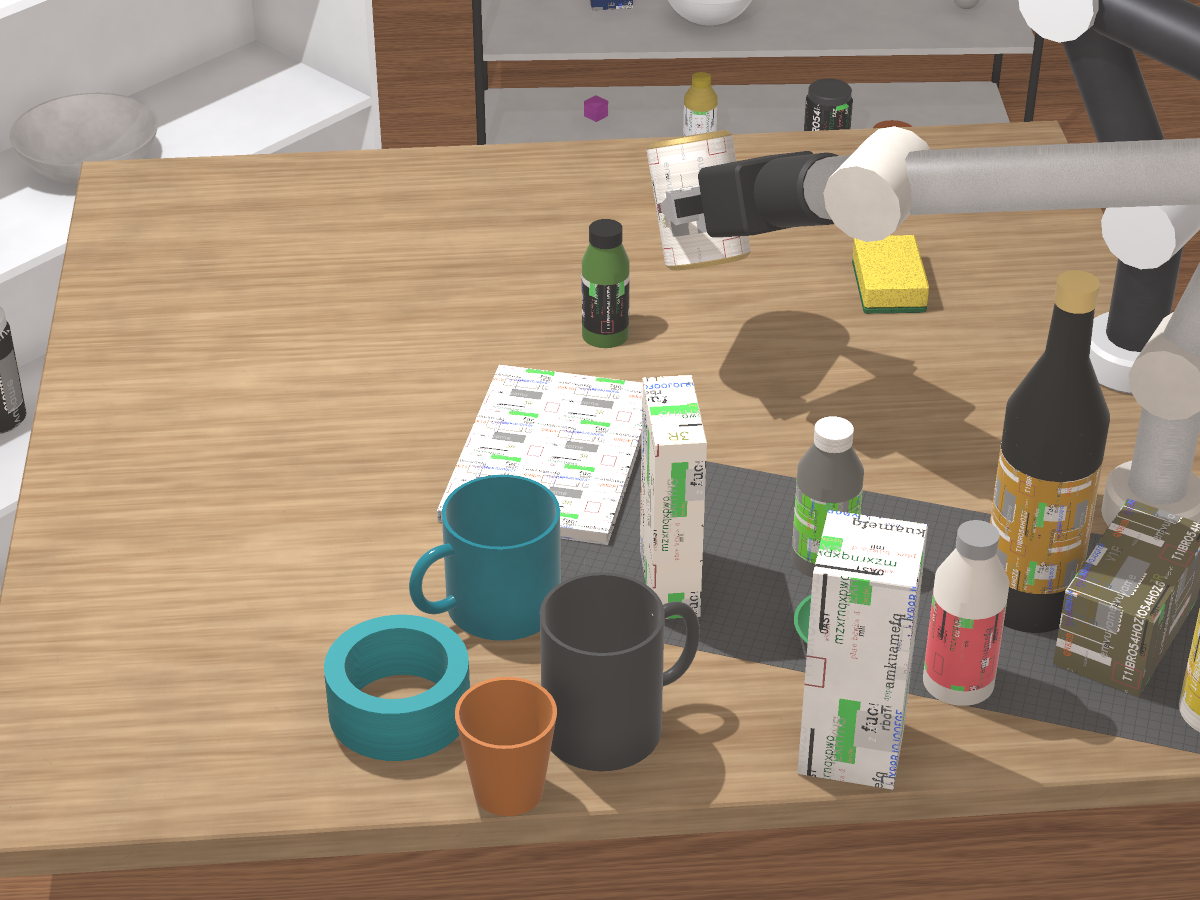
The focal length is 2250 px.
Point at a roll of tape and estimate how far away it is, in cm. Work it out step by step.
Location: (392, 656)
Opposite edges: (326, 688), (468, 688)
Size in pixels = 468 - 326 = 142 px
True size ≈ 10.3 cm
Depth = focal length × true size / size in pixels = 2250 × 10.3 / 142 = 163.2 cm
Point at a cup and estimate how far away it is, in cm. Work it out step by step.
Location: (506, 724)
Opposite edges: (506, 677), (506, 815)
Size in pixels = 815 - 677 = 138 px
True size ≈ 9.7 cm
Depth = focal length × true size / size in pixels = 2250 × 9.7 / 138 = 158.2 cm
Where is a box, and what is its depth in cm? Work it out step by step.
Location: (860, 647)
Opposite edges: (808, 643), (912, 655)
Size in pixels = √((912 - 808)² + (655 - 643)²) = 105 px
True size ≈ 7.2 cm
Depth = focal length × true size / size in pixels = 2250 × 7.2 / 105 = 154.3 cm
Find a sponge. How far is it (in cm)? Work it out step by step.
Location: (890, 275)
Opposite edges: (855, 275), (925, 273)
Size in pixels = √((925 - 855)² + (275 - 273)²) = 70 px
True size ≈ 6.5 cm
Depth = focal length × true size / size in pixels = 2250 × 6.5 / 70 = 208.9 cm
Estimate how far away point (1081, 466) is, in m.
1.654
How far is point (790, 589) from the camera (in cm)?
179.1
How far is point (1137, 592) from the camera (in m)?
1.673
